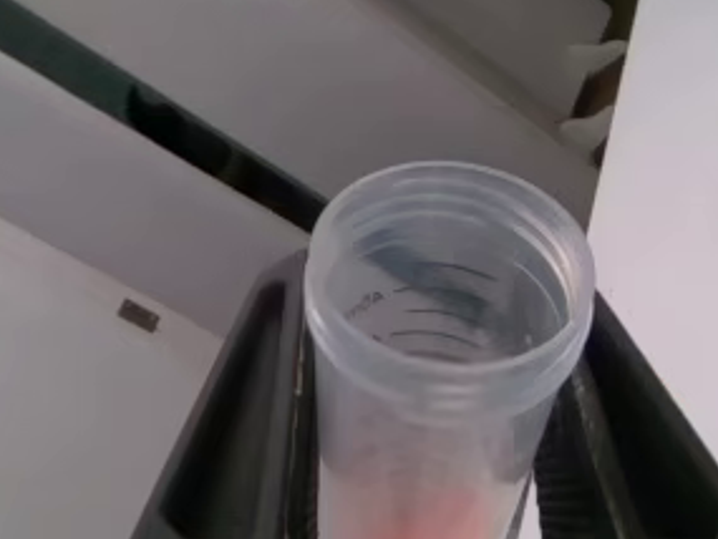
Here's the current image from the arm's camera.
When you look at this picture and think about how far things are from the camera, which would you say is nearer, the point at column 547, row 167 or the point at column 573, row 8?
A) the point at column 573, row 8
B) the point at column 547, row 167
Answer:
B
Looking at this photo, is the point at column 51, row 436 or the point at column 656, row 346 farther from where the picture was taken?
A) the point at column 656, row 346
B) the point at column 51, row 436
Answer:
B
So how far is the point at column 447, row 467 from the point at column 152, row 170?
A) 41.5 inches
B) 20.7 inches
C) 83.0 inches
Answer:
A
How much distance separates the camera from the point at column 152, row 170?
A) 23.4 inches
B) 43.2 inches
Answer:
B
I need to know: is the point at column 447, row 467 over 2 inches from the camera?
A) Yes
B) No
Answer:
A
